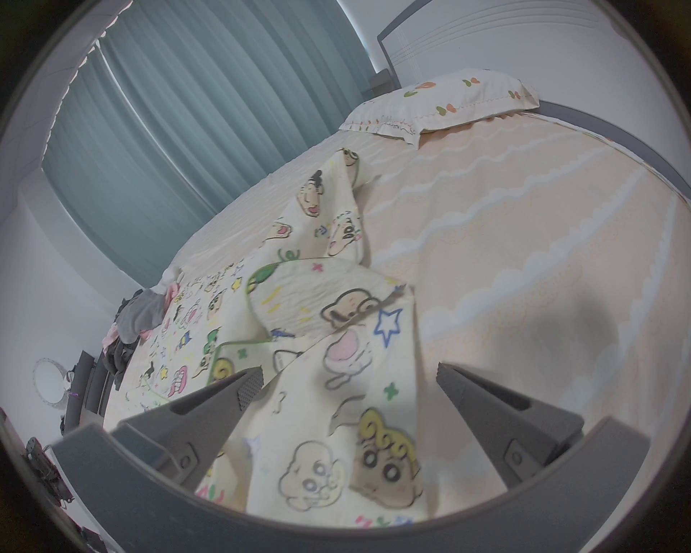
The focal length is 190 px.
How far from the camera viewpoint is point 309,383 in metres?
0.11

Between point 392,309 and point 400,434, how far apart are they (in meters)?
0.07

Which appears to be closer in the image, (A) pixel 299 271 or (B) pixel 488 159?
(A) pixel 299 271

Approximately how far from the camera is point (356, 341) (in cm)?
12.3

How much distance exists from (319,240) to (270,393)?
5.82 inches

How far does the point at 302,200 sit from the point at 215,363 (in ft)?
0.56

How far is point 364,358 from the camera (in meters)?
0.11

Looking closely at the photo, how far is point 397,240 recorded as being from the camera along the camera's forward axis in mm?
162

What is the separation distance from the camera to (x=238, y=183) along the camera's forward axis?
4.128 ft

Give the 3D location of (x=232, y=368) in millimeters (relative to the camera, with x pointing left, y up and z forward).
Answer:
(82, -66, 114)

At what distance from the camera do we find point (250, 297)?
0.363 feet

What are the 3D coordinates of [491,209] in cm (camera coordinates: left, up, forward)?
(-13.0, 6.0, 13.3)

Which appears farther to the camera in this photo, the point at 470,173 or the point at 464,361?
the point at 470,173

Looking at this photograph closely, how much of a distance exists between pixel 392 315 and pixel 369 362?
3.2cm

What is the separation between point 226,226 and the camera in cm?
60.3

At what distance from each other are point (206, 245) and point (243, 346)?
0.67 metres

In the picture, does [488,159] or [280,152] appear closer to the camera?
[488,159]

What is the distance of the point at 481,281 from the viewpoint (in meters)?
0.10

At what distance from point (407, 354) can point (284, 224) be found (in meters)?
0.16

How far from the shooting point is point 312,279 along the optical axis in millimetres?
113

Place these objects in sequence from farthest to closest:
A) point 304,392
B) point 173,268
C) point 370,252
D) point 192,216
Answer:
point 192,216 > point 173,268 > point 370,252 > point 304,392

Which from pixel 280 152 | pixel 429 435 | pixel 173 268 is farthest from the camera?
pixel 280 152

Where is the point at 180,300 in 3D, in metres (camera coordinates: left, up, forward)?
(0.404, -0.059, 0.361)
